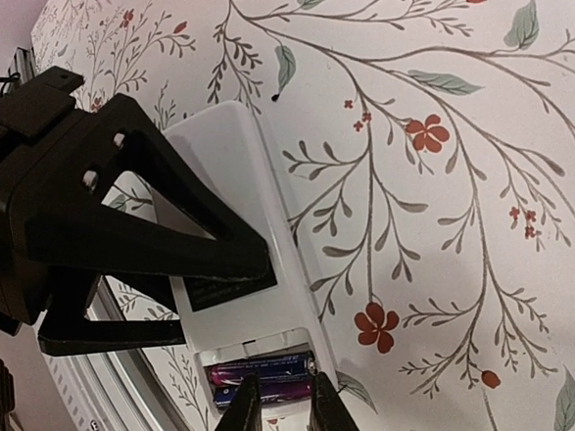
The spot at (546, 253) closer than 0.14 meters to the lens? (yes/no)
yes

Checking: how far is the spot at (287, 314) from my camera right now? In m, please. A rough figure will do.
Roughly 0.12 meters from the viewpoint.

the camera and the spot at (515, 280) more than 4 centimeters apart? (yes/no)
yes

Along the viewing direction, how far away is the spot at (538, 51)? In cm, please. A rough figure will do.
It's roughly 9 centimeters from the lens.

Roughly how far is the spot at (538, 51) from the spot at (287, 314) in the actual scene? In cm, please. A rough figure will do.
It's about 14 centimeters.

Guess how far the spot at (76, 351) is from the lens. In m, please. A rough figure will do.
Depth: 0.11 meters.

